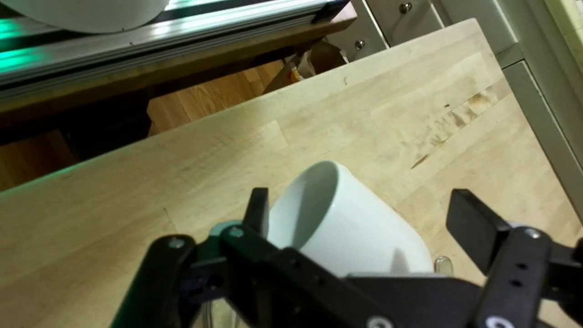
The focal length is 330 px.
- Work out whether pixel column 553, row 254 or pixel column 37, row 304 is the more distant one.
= pixel column 37, row 304
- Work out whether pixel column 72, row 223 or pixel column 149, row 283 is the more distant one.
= pixel column 72, row 223
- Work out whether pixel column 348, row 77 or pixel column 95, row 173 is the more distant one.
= pixel column 348, row 77
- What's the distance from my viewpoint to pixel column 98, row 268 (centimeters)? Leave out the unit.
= 18.6
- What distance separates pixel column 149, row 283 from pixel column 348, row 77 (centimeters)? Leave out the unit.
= 26.7
